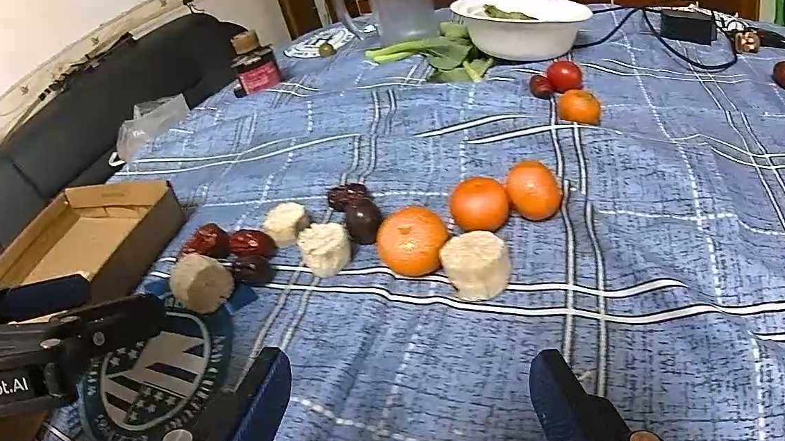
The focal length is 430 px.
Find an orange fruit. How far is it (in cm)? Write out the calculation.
Location: (412, 237)
Opposite edges: (400, 274), (422, 207)
Span in the image = √((422 - 400)² + (274 - 207)²) = 71 px
True span ≈ 3.6 cm
Depth = focal length × true span / span in the image = 430 × 3.6 / 71 = 21.8 cm
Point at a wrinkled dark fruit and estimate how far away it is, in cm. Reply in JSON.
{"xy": [246, 240], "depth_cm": 25.5}
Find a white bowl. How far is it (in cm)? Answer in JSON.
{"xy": [547, 36], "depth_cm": 36.7}
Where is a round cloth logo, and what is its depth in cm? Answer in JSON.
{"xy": [146, 391], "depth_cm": 20.2}
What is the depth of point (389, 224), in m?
0.218
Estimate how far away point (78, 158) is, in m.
0.911
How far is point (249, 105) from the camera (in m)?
0.467
